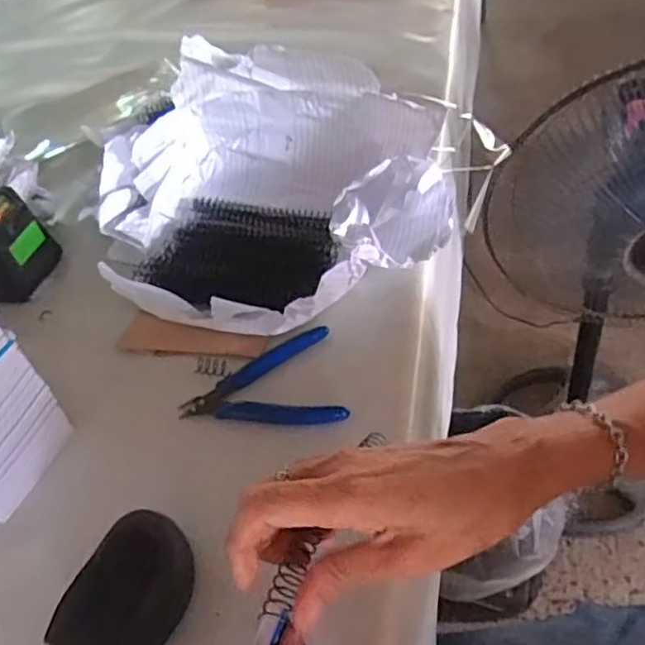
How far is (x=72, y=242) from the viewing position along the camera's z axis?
2.264 feet

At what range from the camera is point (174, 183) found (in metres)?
0.612

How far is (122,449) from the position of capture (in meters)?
0.459

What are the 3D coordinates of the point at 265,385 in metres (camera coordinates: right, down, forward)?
(-0.042, 0.047, 0.472)

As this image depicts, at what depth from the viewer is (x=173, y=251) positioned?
0.583 meters

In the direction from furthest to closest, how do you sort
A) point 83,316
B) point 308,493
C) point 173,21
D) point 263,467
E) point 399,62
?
point 173,21 → point 399,62 → point 83,316 → point 263,467 → point 308,493

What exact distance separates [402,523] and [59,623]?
21.0 cm

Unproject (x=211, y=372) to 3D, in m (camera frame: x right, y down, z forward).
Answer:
(-0.086, 0.039, 0.489)

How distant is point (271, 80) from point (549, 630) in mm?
517

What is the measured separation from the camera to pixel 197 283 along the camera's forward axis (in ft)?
1.719

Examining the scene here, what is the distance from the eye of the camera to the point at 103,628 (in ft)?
1.134

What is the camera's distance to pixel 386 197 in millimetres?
543

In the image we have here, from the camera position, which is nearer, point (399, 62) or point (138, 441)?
point (138, 441)

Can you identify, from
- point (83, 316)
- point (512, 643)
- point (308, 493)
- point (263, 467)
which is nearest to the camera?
point (308, 493)

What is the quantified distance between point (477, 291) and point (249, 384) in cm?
116.4

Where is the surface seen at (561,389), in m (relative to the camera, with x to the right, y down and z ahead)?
(0.500, 0.140, 1.329)

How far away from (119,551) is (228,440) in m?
0.103

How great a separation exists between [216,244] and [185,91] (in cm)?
14.5

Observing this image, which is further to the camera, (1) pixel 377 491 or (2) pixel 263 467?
(2) pixel 263 467

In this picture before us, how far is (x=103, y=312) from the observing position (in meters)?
0.560

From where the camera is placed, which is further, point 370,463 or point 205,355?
point 205,355

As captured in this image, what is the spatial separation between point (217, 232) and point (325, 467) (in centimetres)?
35.0

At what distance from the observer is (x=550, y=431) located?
31.1 centimetres
